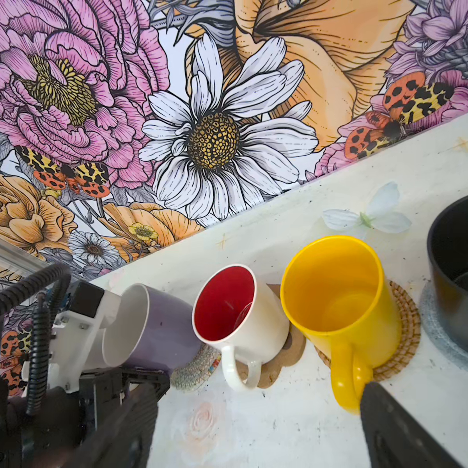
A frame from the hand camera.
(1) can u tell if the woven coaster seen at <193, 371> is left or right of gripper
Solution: Left
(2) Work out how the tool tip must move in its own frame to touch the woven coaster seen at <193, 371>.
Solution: 0.084 meters to the left, 0.210 meters down and 0.185 meters forward
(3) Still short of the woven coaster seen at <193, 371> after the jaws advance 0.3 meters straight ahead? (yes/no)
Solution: No
